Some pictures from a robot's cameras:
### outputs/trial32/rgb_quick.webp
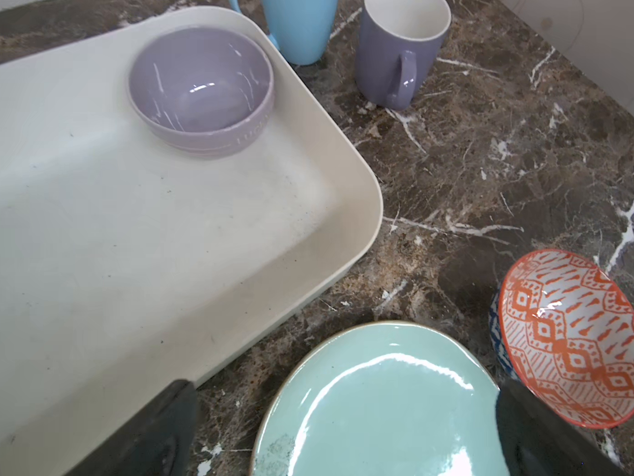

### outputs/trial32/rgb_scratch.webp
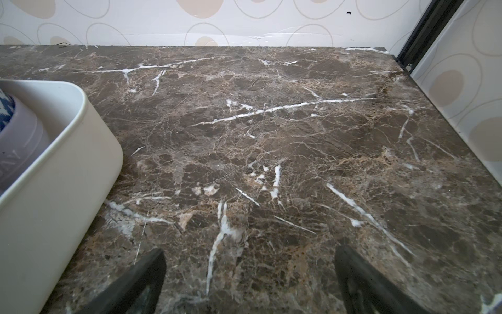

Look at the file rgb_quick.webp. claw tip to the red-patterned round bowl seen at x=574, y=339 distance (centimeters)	26.8
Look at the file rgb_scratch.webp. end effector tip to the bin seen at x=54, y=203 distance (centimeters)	15.0
